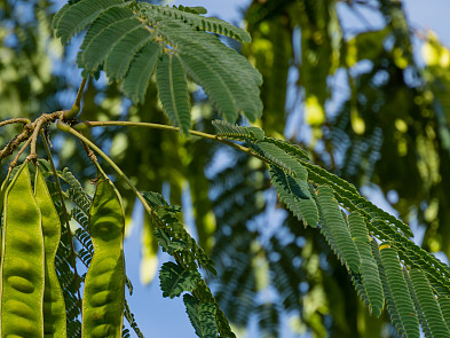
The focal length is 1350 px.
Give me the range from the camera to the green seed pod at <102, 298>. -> About 0.631 meters.
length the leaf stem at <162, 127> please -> About 0.086 meters.
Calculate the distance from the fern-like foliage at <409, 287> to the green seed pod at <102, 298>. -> About 0.145 meters.
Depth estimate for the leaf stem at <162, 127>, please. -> About 0.634 meters.
